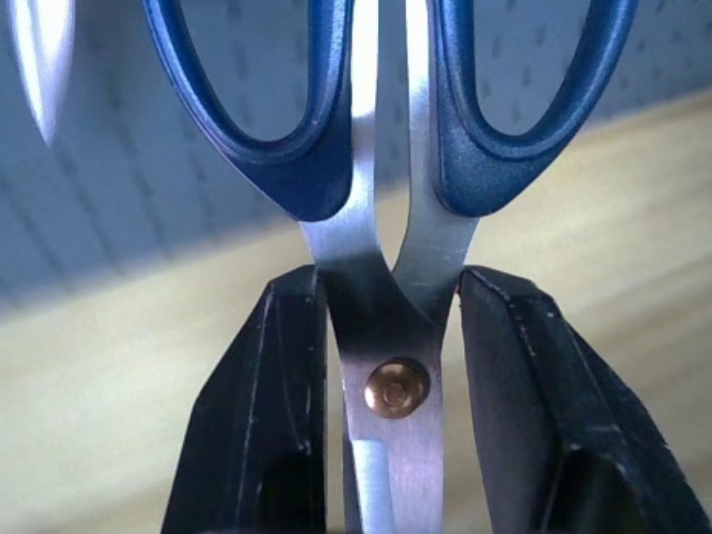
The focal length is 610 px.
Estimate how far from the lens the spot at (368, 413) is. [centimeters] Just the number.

10.7

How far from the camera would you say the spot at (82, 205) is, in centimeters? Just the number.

25.0

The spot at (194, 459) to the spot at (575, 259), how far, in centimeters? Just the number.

25.4

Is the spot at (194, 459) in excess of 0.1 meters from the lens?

Nope.

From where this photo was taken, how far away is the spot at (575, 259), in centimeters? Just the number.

29.0

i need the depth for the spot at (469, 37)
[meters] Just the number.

0.090

